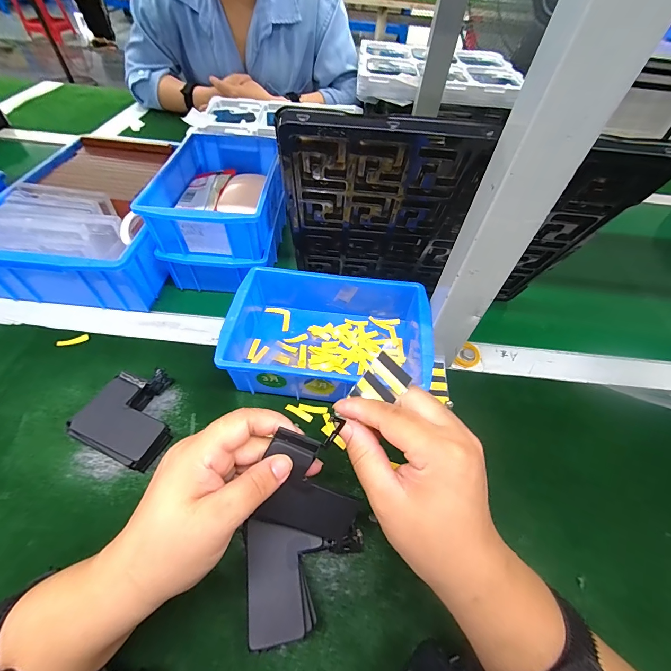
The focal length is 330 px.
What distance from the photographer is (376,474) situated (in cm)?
18.3

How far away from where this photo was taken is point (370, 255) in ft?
1.257

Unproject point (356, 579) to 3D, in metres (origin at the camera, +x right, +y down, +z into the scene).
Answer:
(0.017, 0.188, 0.251)

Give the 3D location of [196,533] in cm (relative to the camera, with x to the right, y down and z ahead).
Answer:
(-7.1, 10.1, 16.6)

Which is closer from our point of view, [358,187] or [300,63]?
[358,187]

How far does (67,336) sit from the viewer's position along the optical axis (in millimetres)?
374

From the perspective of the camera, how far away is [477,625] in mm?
165

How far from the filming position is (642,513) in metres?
0.288

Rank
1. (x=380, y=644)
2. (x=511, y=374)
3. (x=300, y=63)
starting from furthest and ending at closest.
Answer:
1. (x=300, y=63)
2. (x=511, y=374)
3. (x=380, y=644)

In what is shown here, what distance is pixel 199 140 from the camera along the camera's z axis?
0.450m

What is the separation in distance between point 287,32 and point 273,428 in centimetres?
86.4

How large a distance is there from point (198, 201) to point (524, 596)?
469mm

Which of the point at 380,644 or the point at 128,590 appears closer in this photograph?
the point at 128,590

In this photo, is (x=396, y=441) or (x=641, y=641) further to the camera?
(x=641, y=641)

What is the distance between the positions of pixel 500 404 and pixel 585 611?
0.171 metres

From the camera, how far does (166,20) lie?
27.40 inches

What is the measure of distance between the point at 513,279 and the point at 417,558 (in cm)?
35.6

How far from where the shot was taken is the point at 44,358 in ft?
1.168

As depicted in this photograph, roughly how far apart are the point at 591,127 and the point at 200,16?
0.869 meters

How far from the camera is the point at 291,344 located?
372 mm

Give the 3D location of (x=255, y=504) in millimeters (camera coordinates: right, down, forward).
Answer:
(-45, 95, 184)

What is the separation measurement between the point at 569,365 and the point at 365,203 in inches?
12.07

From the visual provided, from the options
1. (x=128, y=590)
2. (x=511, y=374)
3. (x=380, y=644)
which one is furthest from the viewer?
(x=511, y=374)
